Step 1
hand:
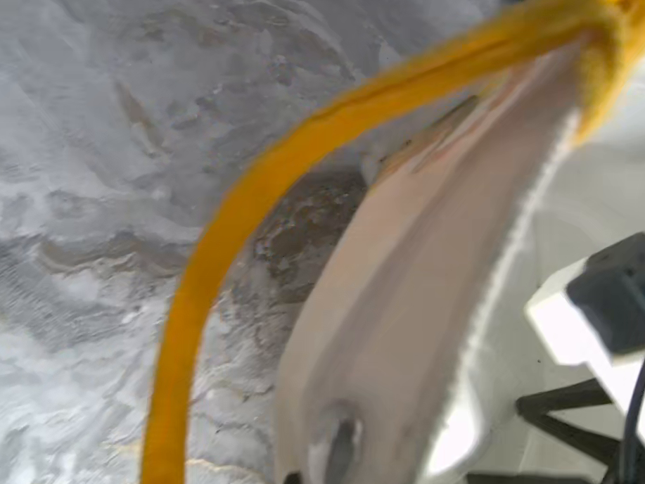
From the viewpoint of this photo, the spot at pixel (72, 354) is 26.1cm away.
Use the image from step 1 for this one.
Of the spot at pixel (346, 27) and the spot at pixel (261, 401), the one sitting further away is the spot at pixel (346, 27).
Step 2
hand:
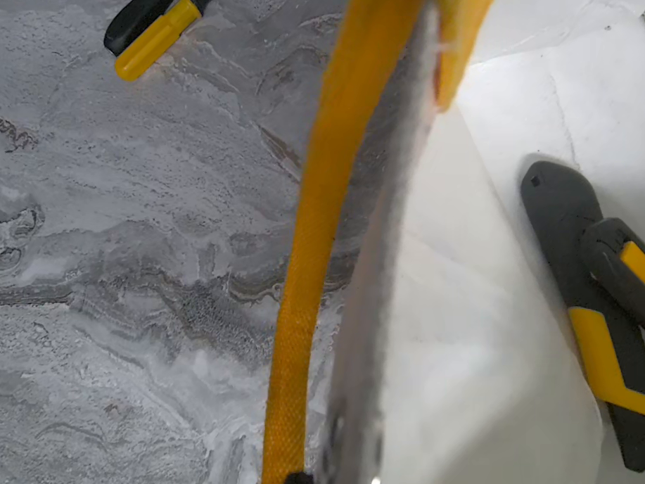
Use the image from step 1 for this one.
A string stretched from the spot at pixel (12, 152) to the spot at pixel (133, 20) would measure 10.4cm.
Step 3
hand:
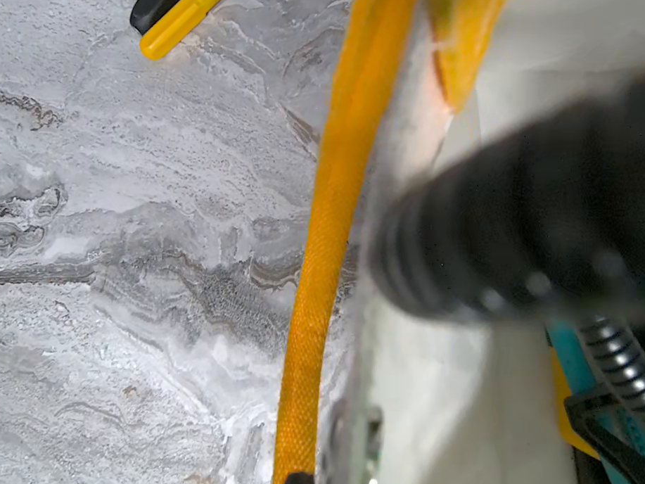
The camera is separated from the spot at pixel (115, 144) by 34.9cm.
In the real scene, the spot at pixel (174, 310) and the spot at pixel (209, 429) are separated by 7.5cm, point to point.
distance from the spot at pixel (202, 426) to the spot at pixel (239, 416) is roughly 2.5cm
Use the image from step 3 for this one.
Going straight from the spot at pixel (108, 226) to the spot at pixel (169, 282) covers 6.4cm.
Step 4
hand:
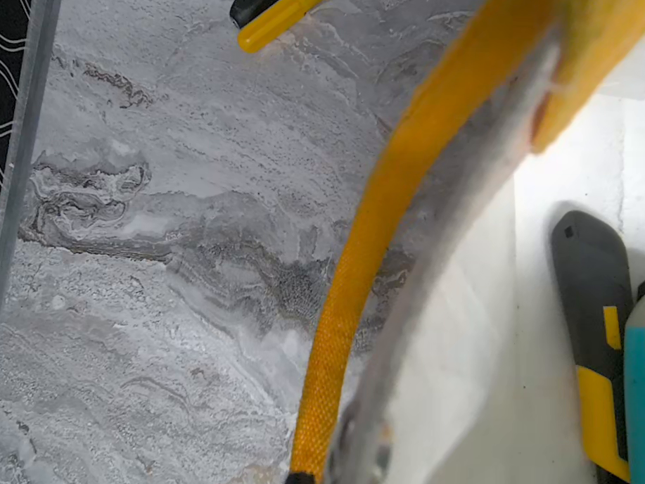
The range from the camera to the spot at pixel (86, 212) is 36.6cm.
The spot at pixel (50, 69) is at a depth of 40.9cm.
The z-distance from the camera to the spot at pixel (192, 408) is 31.3cm.
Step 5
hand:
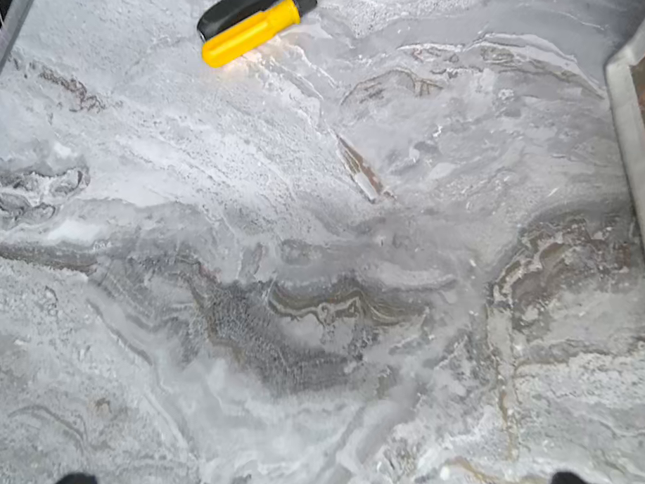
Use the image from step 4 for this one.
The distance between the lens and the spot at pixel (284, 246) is 32.2cm.
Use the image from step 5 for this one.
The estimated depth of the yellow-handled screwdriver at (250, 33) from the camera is 33.3cm.
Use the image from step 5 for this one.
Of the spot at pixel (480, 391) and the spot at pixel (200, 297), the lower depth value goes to the spot at pixel (480, 391).
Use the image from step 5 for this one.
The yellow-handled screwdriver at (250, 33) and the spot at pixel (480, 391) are 26.3cm apart.
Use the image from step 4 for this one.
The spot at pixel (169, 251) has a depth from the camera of 34.1cm.
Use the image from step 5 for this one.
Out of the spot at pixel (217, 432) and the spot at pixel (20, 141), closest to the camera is the spot at pixel (217, 432).
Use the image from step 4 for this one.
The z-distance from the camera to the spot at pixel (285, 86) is 34.7cm.
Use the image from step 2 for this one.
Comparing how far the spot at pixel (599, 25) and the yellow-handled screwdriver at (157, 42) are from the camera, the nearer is the spot at pixel (599, 25).
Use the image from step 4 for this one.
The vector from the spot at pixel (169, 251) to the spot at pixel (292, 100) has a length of 13.5cm.
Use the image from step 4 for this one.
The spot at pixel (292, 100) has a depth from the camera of 34.3cm.
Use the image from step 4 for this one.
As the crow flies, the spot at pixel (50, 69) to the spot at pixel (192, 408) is 30.1cm.
